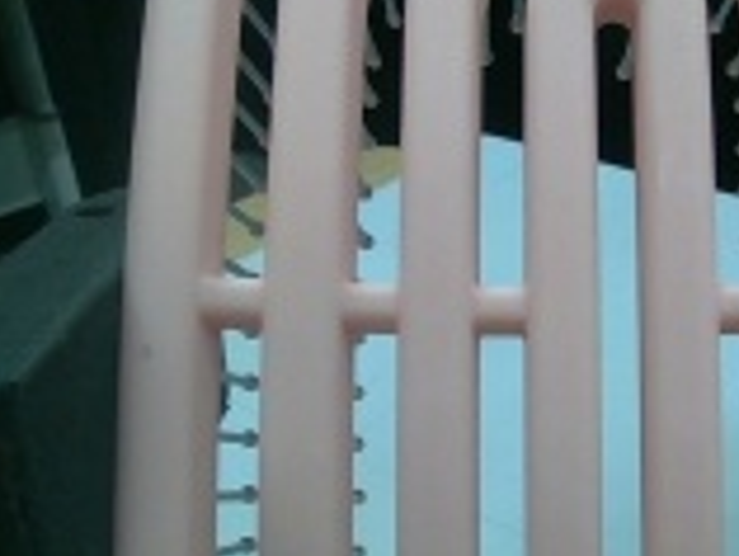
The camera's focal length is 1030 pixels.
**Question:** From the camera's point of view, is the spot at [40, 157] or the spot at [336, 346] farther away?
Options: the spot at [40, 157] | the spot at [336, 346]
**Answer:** the spot at [40, 157]

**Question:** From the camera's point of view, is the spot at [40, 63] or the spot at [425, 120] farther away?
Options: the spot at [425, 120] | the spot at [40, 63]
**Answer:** the spot at [40, 63]

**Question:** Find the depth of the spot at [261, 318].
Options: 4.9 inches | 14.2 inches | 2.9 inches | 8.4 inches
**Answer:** 2.9 inches

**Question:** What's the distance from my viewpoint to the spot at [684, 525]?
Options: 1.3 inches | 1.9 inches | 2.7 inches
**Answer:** 2.7 inches

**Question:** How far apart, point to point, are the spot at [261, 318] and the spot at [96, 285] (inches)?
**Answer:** 0.5 inches.

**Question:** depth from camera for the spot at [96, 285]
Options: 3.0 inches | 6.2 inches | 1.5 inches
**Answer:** 3.0 inches

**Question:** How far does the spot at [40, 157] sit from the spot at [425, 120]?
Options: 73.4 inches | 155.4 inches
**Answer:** 73.4 inches

